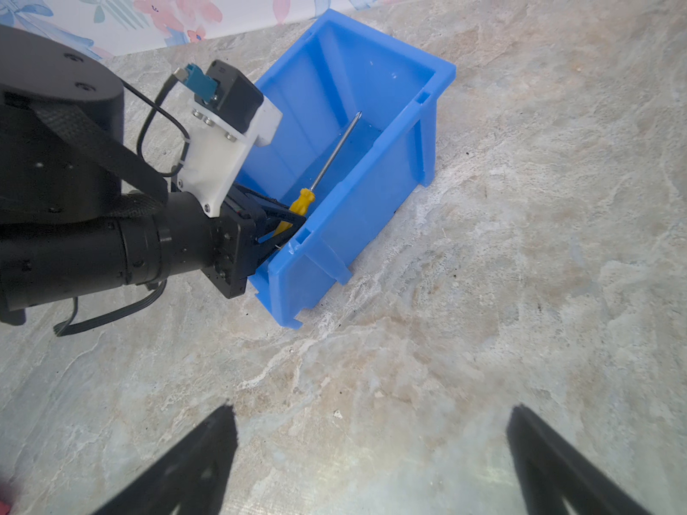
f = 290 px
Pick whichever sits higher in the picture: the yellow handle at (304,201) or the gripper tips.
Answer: The yellow handle at (304,201) is higher in the picture.
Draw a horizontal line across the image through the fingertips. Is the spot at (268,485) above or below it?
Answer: The spot at (268,485) appears below the fingertips in the image.
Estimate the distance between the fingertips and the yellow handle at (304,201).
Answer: The distance from the fingertips to the yellow handle at (304,201) is 244 millimetres.
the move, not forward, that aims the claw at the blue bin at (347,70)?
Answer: The in-plane displacement between the gripper axis and the blue bin at (347,70) amounts to 26 millimetres to the left and 115 millimetres up.
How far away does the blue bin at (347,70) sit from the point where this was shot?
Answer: The distance from the camera to the blue bin at (347,70) comes out to 316 millimetres.
